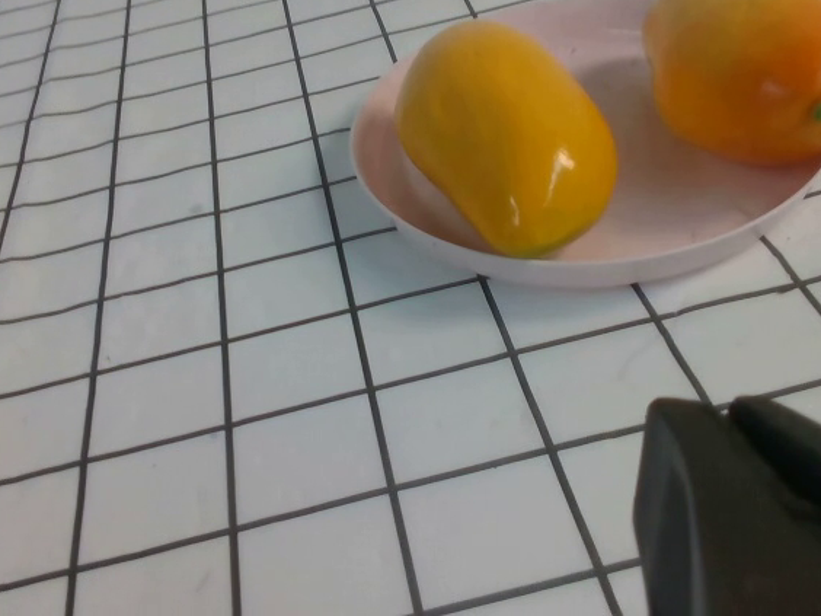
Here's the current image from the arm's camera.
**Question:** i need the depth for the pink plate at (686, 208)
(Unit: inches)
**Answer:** Along the camera's viewing axis, the pink plate at (686, 208) is 12.5 inches out.

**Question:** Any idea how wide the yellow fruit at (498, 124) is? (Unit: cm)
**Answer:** The real width of the yellow fruit at (498, 124) is roughly 6.2 centimeters.

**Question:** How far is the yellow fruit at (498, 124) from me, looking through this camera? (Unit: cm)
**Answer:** The distance between the lens and the yellow fruit at (498, 124) is 29.0 centimeters.

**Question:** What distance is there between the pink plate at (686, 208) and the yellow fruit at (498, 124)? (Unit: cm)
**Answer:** As the crow flies, the pink plate at (686, 208) to the yellow fruit at (498, 124) is 8.0 centimeters.

